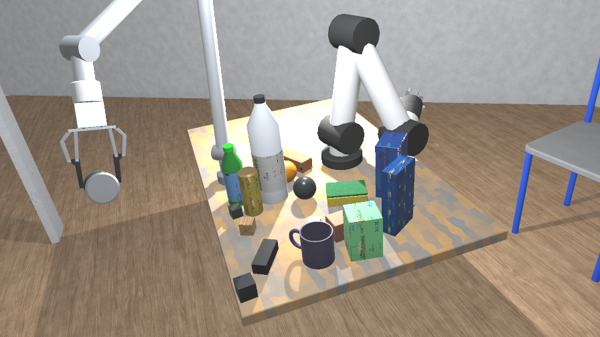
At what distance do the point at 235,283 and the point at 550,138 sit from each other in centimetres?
159.0

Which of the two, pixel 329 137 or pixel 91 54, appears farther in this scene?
pixel 329 137

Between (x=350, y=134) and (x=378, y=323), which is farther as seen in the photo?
(x=378, y=323)

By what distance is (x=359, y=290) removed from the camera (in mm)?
1856

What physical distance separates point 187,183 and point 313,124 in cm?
133.2

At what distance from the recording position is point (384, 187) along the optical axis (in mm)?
1034

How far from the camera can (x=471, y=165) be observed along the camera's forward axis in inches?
103.90

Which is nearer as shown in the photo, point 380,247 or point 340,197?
point 380,247

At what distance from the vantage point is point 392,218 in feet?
3.48

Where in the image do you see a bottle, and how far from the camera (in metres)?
[267,152], 1.172 metres

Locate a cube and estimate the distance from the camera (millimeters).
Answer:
(247, 226), 1126 millimeters

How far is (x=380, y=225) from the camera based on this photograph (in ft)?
3.21

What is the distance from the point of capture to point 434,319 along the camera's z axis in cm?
169.0

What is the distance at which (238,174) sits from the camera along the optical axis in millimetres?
1157

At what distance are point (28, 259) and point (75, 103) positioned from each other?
1751mm

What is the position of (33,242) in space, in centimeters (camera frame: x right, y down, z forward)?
(-144.3, 40.0, 237.8)

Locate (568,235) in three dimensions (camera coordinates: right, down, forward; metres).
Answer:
(1.240, 0.310, 2.027)

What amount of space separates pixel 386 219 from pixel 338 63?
1.623ft

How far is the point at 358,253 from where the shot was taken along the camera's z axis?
1010mm

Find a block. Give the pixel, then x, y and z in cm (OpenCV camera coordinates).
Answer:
(264, 257), at (-8.2, 20.6, 102.0)
